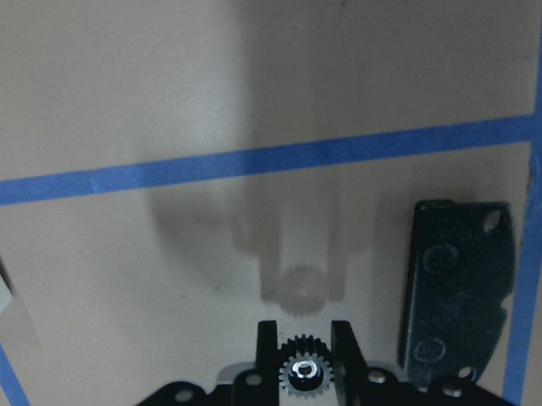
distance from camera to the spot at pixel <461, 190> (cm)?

15.3 centimetres

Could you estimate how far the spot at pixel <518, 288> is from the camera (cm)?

17.0 centimetres

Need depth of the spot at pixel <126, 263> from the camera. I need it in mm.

166 millimetres

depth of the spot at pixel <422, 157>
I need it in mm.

149 millimetres

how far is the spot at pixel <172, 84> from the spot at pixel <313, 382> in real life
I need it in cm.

12.3 centimetres

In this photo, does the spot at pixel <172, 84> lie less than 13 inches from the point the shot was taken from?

Yep

